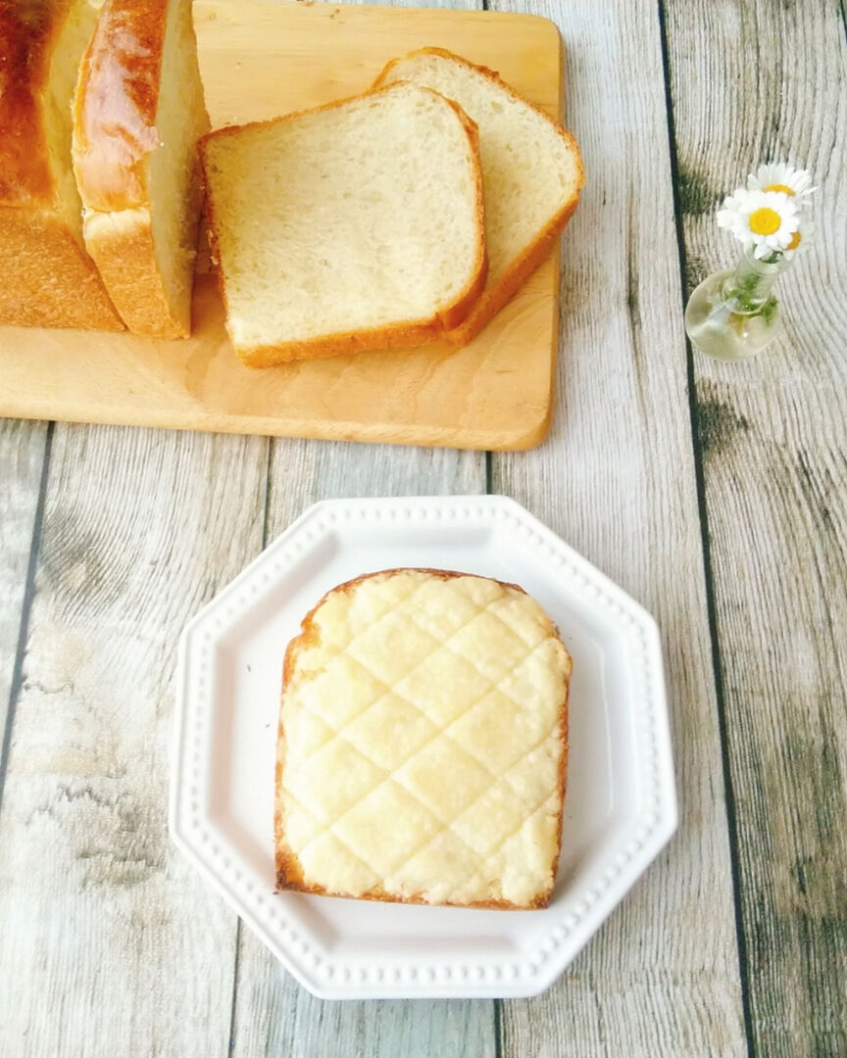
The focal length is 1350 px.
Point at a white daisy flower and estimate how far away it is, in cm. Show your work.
Location: (760, 220)
Endpoints: (722, 208), (796, 232)
Size in pixels = √((796 − 722)² + (232 − 208)²) = 78 px
Physical size ≈ 3.1 cm
Depth = focal length × physical size / size in pixels = 1350 × 3.1 / 78 = 53.7 cm
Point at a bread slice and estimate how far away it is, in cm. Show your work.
Location: (424, 744)
Endpoints: (415, 902), (431, 569)
Size in pixels = √((431 − 415)² + (902 − 569)²) = 333 px
Physical size ≈ 12.7 cm
Depth = focal length × physical size / size in pixels = 1350 × 12.7 / 333 = 51.5 cm
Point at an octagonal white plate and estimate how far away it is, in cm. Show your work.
Location: (247, 750)
Endpoints: (183, 652), (658, 847)
Size in pixels = √((658 − 183)² + (847 − 652)²) = 513 px
Physical size ≈ 20.7 cm
Depth = focal length × physical size / size in pixels = 1350 × 20.7 / 513 = 54.5 cm
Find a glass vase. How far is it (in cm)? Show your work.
Location: (736, 309)
Endpoints: (702, 351), (780, 256)
Size in pixels = √((780 − 702)² + (351 − 256)²) = 123 px
Physical size ≈ 5.5 cm
Depth = focal length × physical size / size in pixels = 1350 × 5.5 / 123 = 60.4 cm
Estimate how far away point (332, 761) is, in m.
0.51
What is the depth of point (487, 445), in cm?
59.9
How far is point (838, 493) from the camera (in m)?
0.60
